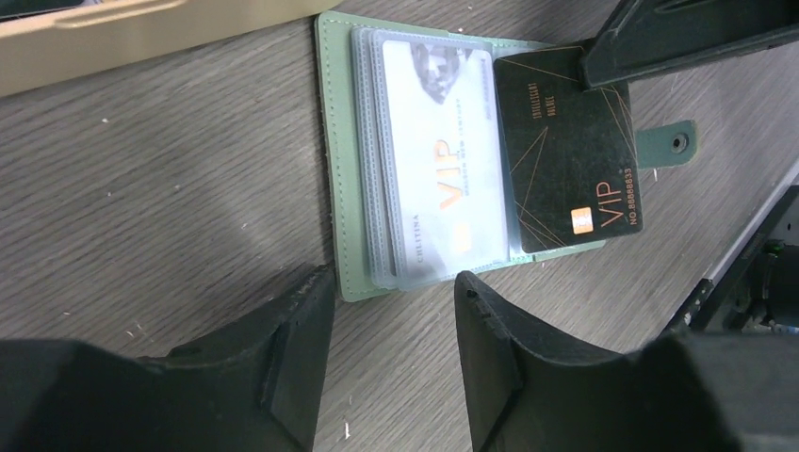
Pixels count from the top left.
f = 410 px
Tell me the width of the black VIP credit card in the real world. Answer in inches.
2.1 inches
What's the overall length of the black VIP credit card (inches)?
3.3 inches
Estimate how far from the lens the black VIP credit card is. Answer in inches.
6.7 inches
